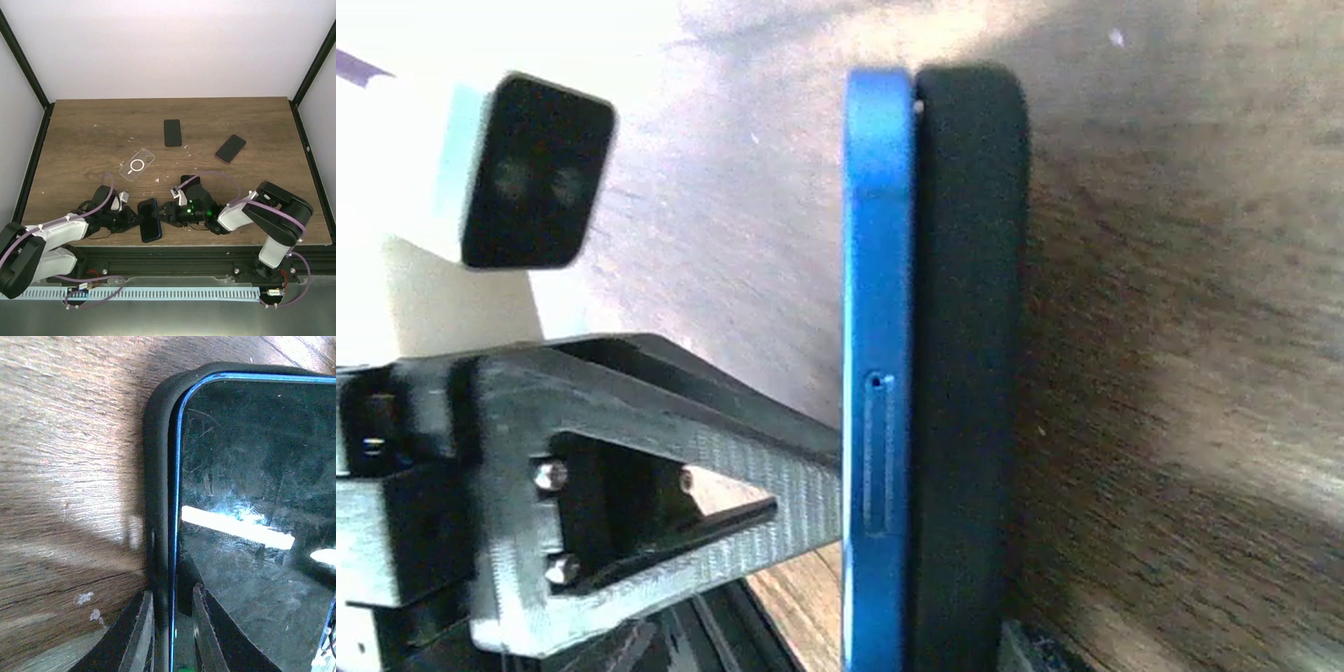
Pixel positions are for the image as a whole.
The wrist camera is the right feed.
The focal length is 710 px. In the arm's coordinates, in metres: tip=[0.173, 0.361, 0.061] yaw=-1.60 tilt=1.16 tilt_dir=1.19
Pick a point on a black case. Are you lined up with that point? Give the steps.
Black case: pixel (968, 425)
Spot straight below the gripper: (845, 660)
Gap right in the picture ≈ 0.011 m
Gap up in the picture ≈ 0.033 m
Picture right, in the arm's axes = (cos(yaw), sin(yaw)) = (cos(-1.60), sin(-1.60)) = (-0.029, -1.000)
Picture up, in the arm's axes = (-sin(yaw), cos(yaw)) = (1.000, -0.029)
Move = gap right · picture right + gap up · picture up = 0.011 · (-0.029, -1.000) + 0.033 · (1.000, -0.029) = (0.033, -0.012) m
New position = tip + move = (0.173, 0.361) + (0.033, -0.012) = (0.206, 0.349) m
Length of the move = √(0.033² + (-0.012)²) = 0.035 m
Lined up (within 0.02 m)? 0.035 ≥ 0.02, so no
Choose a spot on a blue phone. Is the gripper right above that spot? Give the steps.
Blue phone: pixel (878, 425)
Spot straight below the gripper: (845, 660)
Gap right in the picture ≈ 0.008 m
Gap up in the picture ≈ 0.034 m
Picture right, in the arm's axes = (cos(yaw), sin(yaw)) = (cos(-1.60), sin(-1.60)) = (-0.029, -1.000)
Picture up, in the arm's axes = (-sin(yaw), cos(yaw)) = (1.000, -0.029)
Move = gap right · picture right + gap up · picture up = 0.008 · (-0.029, -1.000) + 0.034 · (1.000, -0.029) = (0.034, -0.009) m
New position = tip + move = (0.173, 0.361) + (0.034, -0.009) = (0.207, 0.352) m
Length of the move = √(0.034² + (-0.009)²) = 0.035 m
Lined up (within 0.02 m)? 0.035 ≥ 0.02, so no
